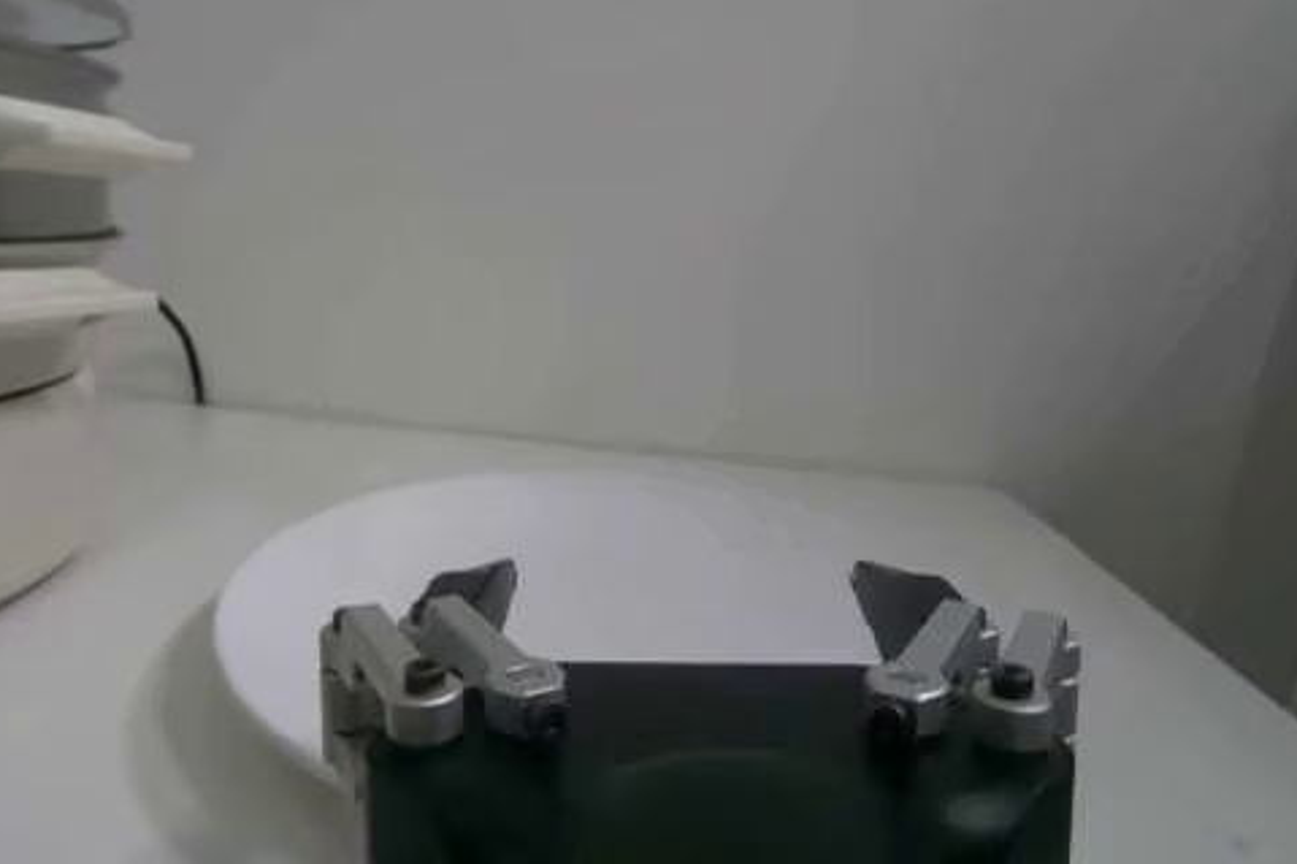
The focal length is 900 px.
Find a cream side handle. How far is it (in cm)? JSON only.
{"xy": [41, 131], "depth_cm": 29.0}
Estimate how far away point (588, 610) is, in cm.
39.2
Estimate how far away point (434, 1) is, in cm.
64.1
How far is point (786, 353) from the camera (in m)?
0.700
